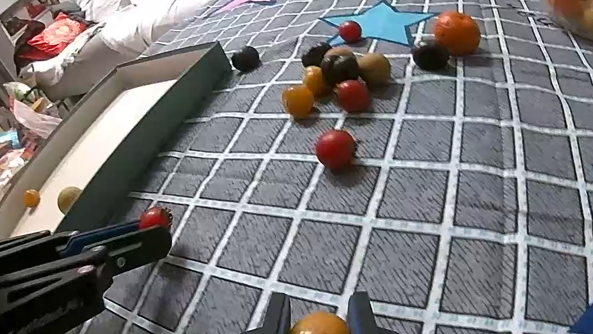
Query: Quick check: is the red tomato located at x=336, y=147 less than 1 cm wide?
Result: no
Query: Relative to the red tomato located at x=336, y=147, how far left/right, up/down and forward/back is the black fruit located at x=339, y=67, using the camera's directions? (Unit: cm) No need to be exact.
Result: right 0 cm; up 7 cm; forward 3 cm
